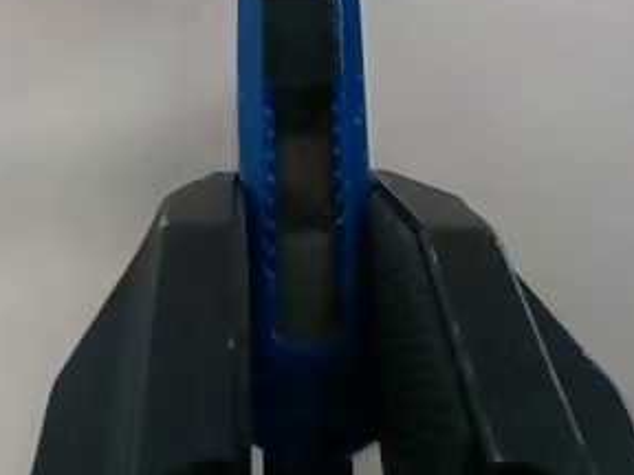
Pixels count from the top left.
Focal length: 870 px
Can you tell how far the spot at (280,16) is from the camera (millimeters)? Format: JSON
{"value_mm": 94}
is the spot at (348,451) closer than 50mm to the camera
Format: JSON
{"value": false}
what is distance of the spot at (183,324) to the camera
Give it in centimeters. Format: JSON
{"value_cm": 6.6}
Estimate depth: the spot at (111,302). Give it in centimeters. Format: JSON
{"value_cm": 7.2}
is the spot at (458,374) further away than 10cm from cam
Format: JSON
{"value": false}
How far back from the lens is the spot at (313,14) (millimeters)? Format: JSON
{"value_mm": 94}
